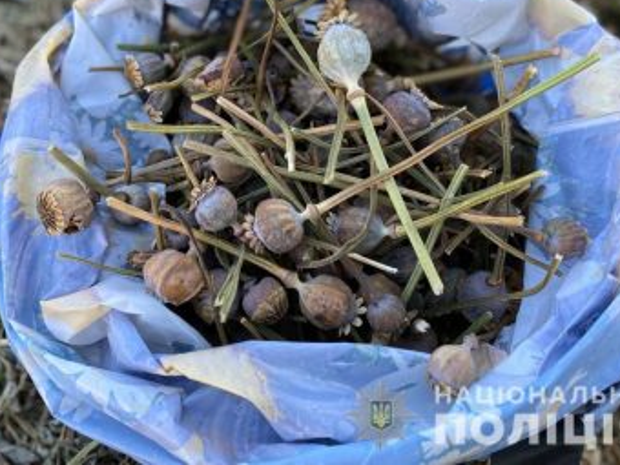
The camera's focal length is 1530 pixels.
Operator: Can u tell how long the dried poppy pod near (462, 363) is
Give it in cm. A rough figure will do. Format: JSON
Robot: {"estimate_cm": 4}
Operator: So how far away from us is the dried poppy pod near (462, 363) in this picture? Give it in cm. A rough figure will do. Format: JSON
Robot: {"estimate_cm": 71}
